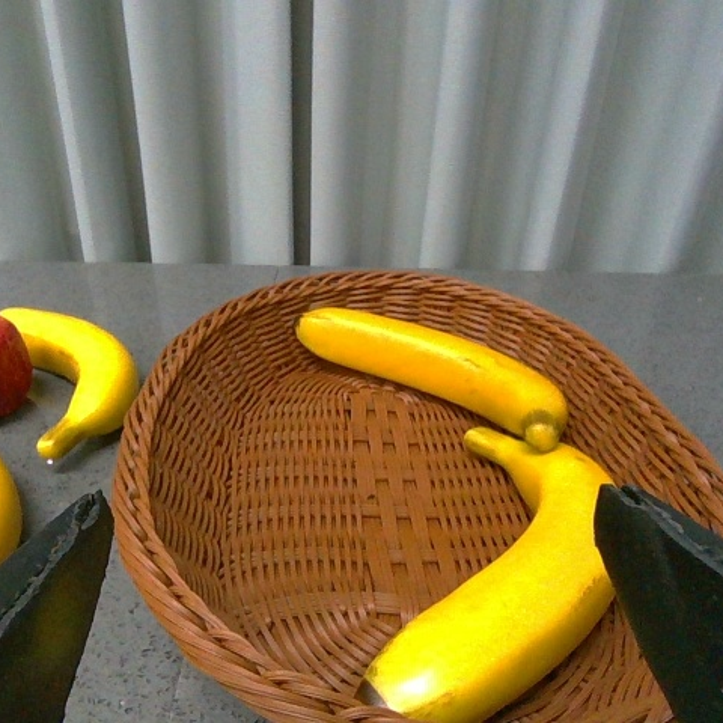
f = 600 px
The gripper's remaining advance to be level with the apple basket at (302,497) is 16.2 centimeters.
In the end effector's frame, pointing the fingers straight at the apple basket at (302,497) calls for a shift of 0.1 centimeters left and 14.5 centimeters down.
